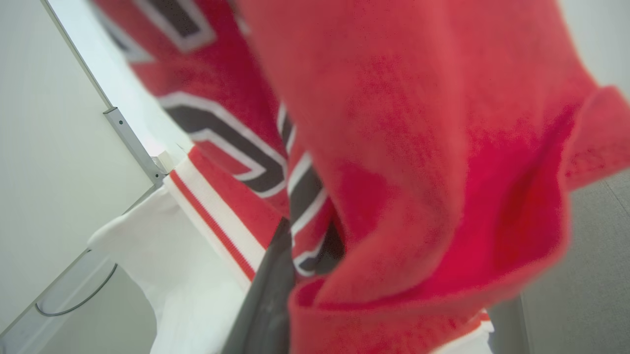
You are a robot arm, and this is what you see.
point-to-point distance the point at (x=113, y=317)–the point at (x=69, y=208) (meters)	0.34
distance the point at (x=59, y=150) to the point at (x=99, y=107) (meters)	0.17
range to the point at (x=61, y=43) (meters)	0.61
